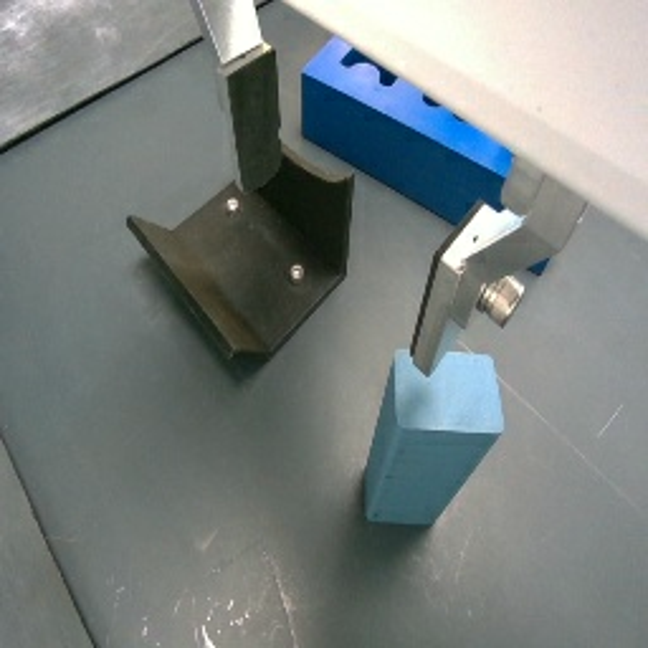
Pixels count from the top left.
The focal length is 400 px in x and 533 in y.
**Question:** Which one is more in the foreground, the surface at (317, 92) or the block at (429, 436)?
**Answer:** block at (429, 436)

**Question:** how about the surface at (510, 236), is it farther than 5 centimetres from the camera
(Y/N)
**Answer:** Y

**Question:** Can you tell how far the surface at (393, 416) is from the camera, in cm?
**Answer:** 15.4

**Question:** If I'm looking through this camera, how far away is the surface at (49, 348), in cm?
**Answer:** 27.5

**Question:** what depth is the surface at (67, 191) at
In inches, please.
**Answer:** 13.5

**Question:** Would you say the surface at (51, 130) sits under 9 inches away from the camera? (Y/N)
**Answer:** N

